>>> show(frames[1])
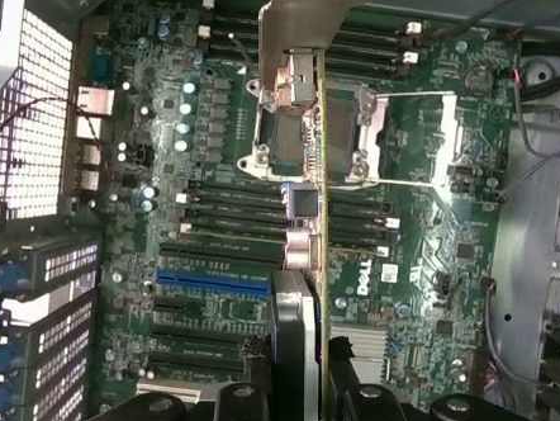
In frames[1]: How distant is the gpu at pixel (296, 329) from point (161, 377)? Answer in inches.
Looks like 10.3 inches.
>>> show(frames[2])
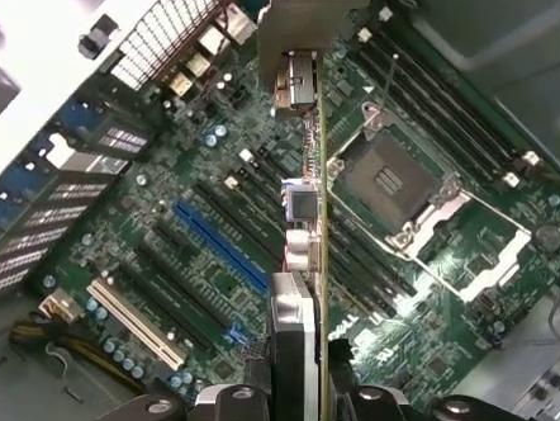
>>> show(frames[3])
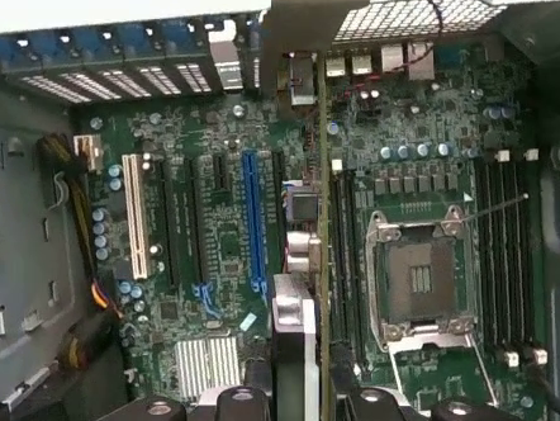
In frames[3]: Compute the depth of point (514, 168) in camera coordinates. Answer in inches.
It's roughly 14.0 inches from the lens.
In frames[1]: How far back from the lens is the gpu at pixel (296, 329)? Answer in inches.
It's 5.4 inches away.
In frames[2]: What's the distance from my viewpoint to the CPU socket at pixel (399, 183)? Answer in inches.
Estimated at 14.2 inches.
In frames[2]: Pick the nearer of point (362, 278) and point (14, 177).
Point (14, 177), it seems.
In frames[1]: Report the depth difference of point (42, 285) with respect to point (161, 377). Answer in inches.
Close to -3.9 inches.
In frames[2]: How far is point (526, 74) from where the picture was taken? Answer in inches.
11.9 inches from the camera.
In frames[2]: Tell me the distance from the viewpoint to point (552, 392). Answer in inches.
14.9 inches or so.
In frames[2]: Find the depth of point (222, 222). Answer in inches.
The camera is 14.1 inches from point (222, 222).
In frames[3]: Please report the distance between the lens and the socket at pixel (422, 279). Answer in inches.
Around 14.2 inches.
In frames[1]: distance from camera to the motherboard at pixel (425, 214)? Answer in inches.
14.4 inches, roughly.
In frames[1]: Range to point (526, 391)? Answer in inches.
I'd estimate 14.7 inches.
